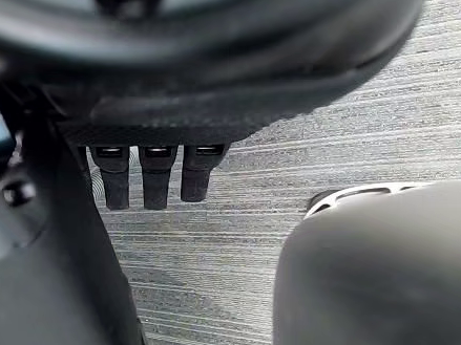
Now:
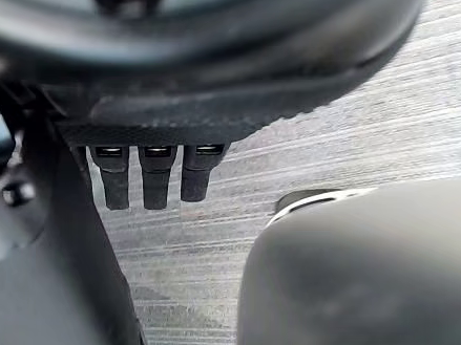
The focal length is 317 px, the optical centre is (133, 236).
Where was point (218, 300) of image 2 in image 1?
[235, 292]
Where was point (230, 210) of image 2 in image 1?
[259, 202]
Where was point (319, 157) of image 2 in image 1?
[361, 157]
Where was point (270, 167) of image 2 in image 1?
[307, 162]
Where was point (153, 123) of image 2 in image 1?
on the gripper
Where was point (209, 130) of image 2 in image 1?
on the gripper
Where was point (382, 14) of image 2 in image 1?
on the gripper
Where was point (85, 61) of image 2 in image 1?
on the gripper
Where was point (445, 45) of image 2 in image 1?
out of view
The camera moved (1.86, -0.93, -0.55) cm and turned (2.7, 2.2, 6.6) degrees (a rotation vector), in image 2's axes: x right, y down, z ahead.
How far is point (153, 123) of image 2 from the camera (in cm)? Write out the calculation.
In image 1: it moves with the camera, so can't triangulate
Depth ≈ 6.5 cm
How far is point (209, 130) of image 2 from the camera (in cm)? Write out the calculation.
In image 1: it moves with the camera, so can't triangulate
Depth ≈ 9.1 cm
